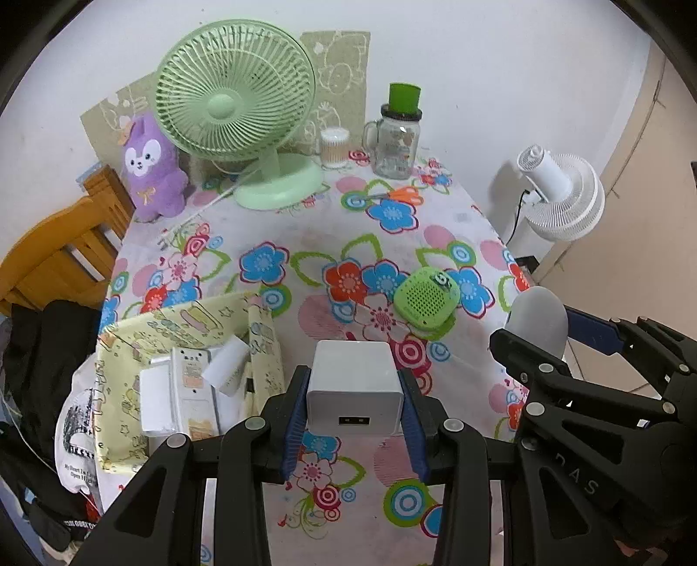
Pushing the white USB charger cube near (354, 387) to the cotton-swab jar moves it, in depth from the camera, farther
Vertical direction of the purple plush toy from the green square speaker in the frame: up
Compared with the purple plush toy, the white floor fan near (562, 196) sits to the right in the photo.
The side of the image the white floor fan near (562, 196) must move toward to reach the white USB charger cube near (354, 387) is the left.
